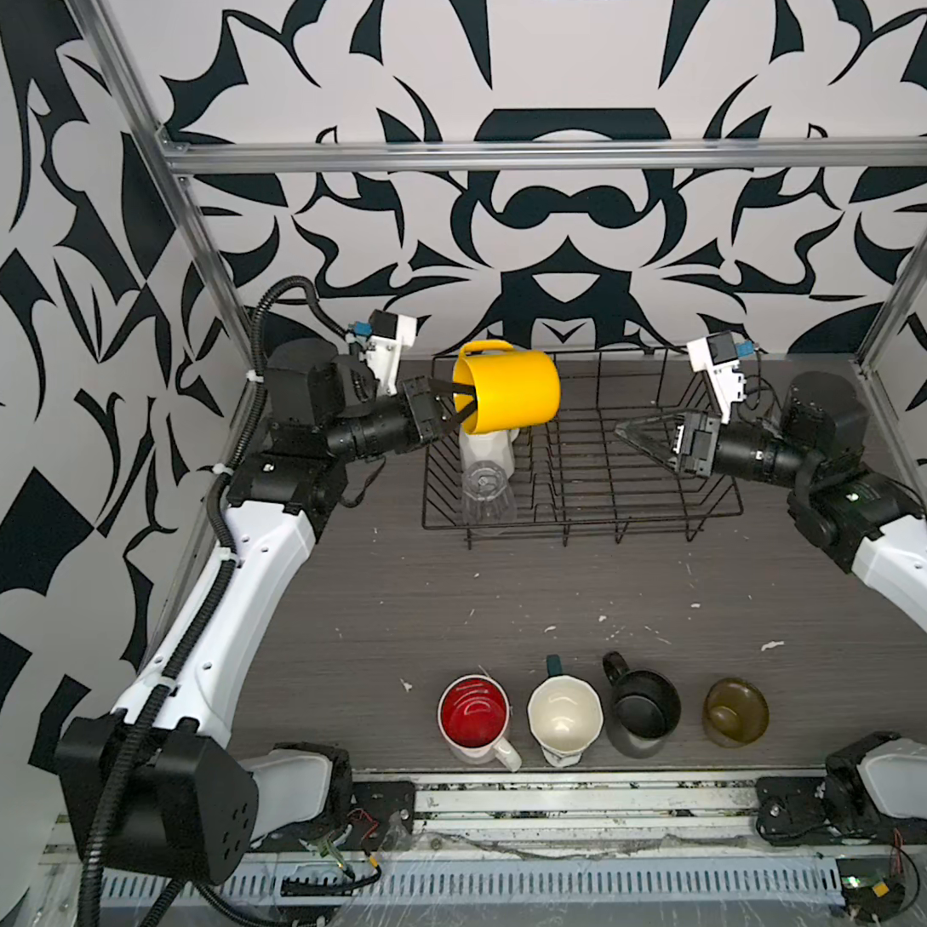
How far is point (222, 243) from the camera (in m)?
1.090
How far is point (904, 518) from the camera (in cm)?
54.4
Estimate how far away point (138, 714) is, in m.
0.406
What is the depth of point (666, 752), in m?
0.801
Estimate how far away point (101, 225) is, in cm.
84.6
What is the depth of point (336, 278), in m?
1.142
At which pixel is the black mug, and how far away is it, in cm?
(646, 704), 83.0 cm
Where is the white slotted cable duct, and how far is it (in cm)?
(689, 877), 71.8 cm
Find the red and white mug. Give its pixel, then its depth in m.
(472, 709), 0.815 m
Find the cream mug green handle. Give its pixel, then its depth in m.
(566, 715), 0.810 m
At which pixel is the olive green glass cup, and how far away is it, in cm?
(735, 709), 82.2 cm
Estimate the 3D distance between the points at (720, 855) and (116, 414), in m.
0.938
